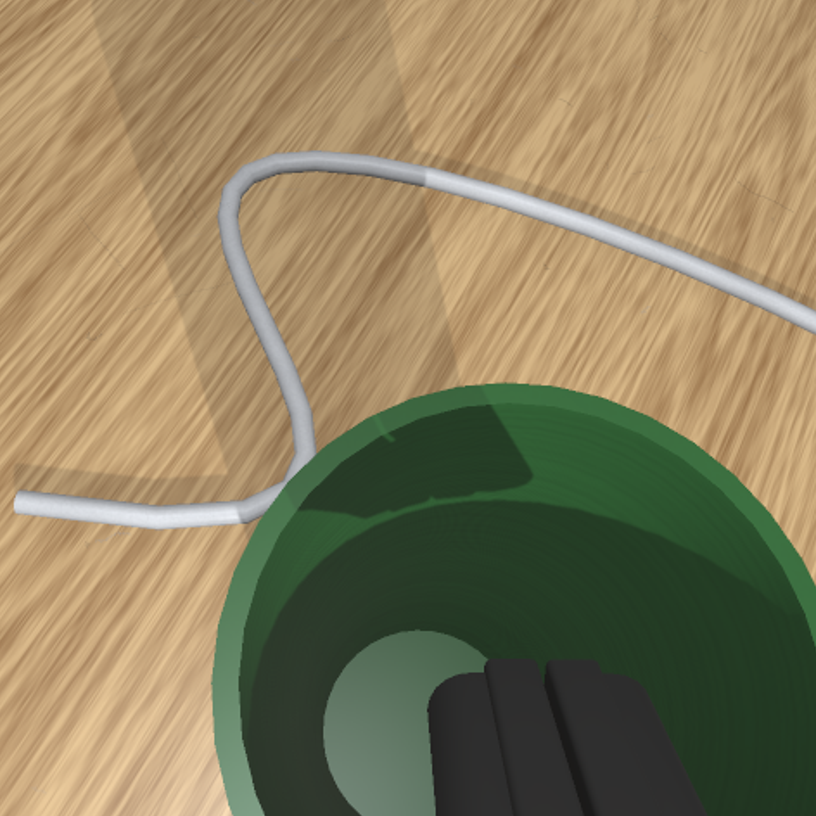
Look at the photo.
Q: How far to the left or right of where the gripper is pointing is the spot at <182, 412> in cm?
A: Estimate: 7.2 cm to the left.
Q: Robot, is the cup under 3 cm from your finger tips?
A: no
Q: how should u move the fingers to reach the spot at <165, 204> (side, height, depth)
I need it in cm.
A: Head 8.4 cm to the left, 4.8 cm up and 17.4 cm forward.
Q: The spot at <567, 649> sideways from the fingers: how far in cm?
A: Close to 1.8 cm to the right.
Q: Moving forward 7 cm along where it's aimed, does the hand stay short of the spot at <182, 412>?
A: yes
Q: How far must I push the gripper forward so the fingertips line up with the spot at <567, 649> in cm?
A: 5.7 cm or so.
